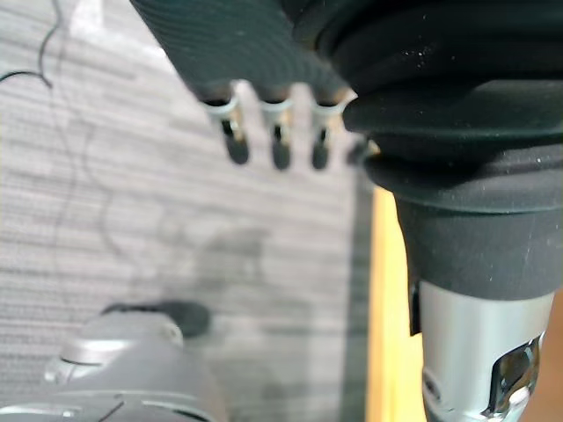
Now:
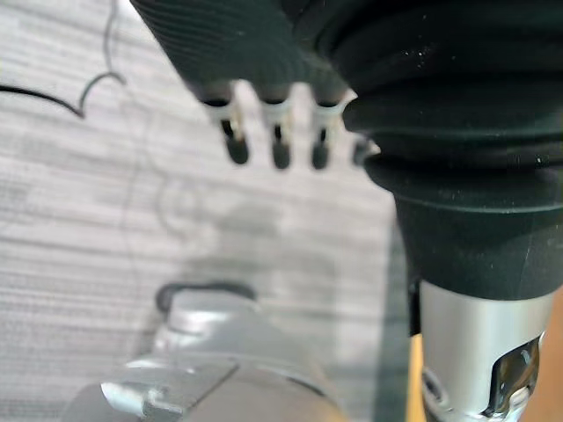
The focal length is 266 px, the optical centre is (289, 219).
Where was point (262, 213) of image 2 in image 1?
[217, 228]
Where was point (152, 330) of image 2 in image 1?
hidden
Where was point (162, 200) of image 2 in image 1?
[107, 218]
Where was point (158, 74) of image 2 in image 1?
[105, 91]
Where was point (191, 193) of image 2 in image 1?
[139, 210]
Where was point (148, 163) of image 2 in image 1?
[91, 181]
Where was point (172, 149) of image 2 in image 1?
[119, 165]
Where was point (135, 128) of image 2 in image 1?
[77, 145]
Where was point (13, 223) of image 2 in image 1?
out of view
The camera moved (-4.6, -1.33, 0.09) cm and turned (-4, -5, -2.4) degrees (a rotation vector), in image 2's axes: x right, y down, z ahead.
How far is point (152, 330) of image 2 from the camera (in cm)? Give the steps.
In image 1: hidden, so can't triangulate
Depth by eye ≈ 50.4 cm
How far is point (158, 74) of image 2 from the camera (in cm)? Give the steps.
In image 1: (105, 91)
Lens distortion: small
Without the rotation = (105, 91) rotated by (4, 5, 2.4) degrees = (137, 68)
Shift in x = 137 - 158 = -21 px
Pixels from centre = 137 - 289 = -152 px
Depth = (focal length · move right - pixels from centre · move ahead) / shift = (266 · (-4.6) - (-152) · 0.09) / (-21) = (-1223.6 - (-13.68)) / (-21) = -1209.92 / (-21) = 57.6 cm
